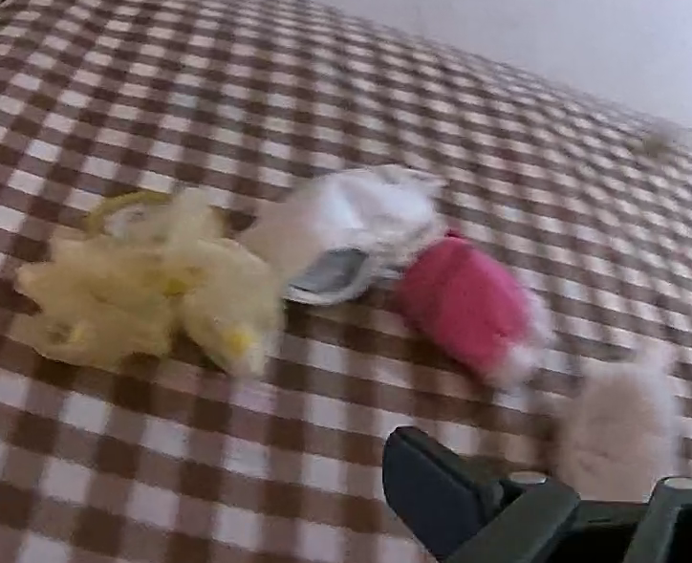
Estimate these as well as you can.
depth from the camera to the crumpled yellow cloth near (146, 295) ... 251 millimeters
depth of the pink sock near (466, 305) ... 319 millimeters
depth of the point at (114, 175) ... 344 millimeters
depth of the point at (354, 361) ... 313 millimeters
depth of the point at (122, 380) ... 258 millimeters
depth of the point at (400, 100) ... 515 millimeters
